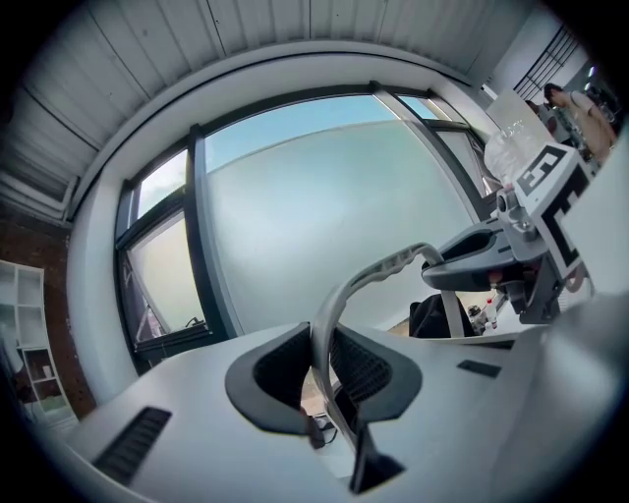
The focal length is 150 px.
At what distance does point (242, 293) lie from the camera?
0.658 meters

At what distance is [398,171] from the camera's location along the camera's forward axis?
0.787 m

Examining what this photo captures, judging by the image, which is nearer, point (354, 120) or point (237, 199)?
point (237, 199)

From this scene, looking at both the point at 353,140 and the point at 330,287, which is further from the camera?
the point at 353,140

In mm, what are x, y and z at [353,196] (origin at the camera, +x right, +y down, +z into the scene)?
(197, -280, 748)

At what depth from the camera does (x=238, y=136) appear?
85.3cm

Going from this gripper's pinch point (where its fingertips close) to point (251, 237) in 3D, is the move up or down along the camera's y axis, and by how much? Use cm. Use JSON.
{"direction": "up", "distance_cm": 11.7}

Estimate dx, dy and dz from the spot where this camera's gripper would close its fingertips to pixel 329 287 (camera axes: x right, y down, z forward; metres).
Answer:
(0.054, 0.118, 0.554)

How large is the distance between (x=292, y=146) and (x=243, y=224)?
56.6 centimetres

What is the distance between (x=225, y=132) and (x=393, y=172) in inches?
49.68

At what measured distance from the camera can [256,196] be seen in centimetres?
74.6

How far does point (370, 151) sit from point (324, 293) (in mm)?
884

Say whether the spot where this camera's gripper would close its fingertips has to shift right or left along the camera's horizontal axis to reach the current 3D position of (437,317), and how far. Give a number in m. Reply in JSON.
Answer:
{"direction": "right", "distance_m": 0.411}

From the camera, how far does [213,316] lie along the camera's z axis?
1.748 feet

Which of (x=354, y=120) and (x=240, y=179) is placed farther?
(x=354, y=120)

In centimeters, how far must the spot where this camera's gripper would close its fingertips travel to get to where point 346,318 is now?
60.3

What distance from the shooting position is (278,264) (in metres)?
0.682

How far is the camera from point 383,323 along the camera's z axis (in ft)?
2.072

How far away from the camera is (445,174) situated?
2.637 feet

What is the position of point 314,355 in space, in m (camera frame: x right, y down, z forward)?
(-0.001, 0.068, 0.084)

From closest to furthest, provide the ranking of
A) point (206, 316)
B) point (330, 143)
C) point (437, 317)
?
point (437, 317) → point (206, 316) → point (330, 143)

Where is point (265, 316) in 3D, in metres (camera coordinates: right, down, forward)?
(-0.234, 0.313, 0.638)

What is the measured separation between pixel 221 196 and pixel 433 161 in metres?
1.449

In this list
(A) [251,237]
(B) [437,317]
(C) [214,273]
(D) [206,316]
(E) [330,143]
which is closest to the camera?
(B) [437,317]

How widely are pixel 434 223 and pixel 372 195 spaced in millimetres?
416

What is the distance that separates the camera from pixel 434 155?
0.818 metres

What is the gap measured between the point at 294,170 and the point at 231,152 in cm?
50.0
